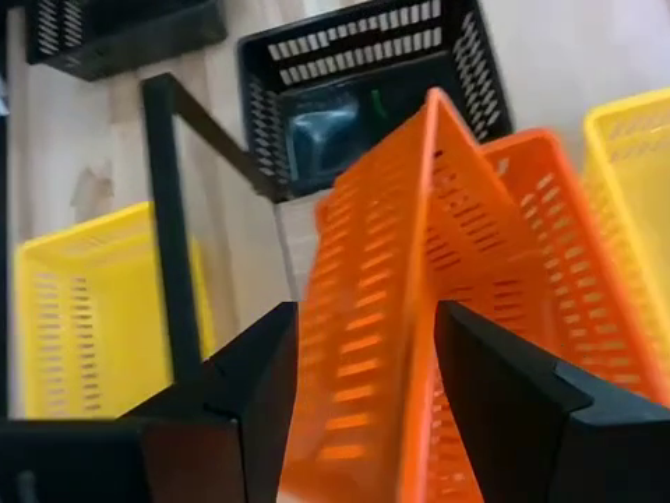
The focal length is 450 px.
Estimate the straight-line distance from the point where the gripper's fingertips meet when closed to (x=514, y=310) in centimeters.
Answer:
13.6

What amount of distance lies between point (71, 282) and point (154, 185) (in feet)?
0.762

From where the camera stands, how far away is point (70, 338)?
31.0cm

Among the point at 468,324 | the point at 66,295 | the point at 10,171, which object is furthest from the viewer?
the point at 10,171

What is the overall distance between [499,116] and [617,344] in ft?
0.457

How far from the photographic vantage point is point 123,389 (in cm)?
31.8

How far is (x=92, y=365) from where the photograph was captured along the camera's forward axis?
1.048ft

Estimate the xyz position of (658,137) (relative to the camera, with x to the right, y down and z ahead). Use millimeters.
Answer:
(173, -61, 241)

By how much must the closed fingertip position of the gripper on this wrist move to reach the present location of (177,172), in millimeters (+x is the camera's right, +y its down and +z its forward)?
(-59, -43, 31)

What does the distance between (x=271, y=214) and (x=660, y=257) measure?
242 mm

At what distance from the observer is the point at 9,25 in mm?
418

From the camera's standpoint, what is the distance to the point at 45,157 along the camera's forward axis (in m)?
0.376

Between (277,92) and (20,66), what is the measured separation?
0.838ft

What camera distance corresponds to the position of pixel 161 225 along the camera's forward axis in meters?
0.137

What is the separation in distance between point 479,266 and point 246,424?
0.187 m

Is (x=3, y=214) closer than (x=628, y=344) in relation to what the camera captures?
No

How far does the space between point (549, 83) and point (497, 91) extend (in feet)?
0.234

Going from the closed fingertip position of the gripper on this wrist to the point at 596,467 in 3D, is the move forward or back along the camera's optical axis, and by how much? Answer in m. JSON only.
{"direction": "back", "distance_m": 0.057}

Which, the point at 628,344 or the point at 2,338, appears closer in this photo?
the point at 628,344

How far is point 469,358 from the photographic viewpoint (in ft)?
0.282

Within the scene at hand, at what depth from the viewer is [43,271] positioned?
30.5 centimetres

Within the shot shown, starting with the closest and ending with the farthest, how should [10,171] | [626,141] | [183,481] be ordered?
[183,481], [626,141], [10,171]

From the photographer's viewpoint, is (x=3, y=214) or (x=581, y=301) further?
(x=3, y=214)

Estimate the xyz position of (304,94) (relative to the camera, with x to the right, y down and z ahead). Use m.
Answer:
(-0.022, -0.116, 0.336)

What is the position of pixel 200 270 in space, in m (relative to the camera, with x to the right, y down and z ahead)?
(-0.096, 0.013, 0.323)

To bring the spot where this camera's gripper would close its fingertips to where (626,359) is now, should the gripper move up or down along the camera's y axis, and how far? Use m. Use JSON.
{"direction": "down", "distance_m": 0.024}

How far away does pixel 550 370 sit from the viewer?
71mm
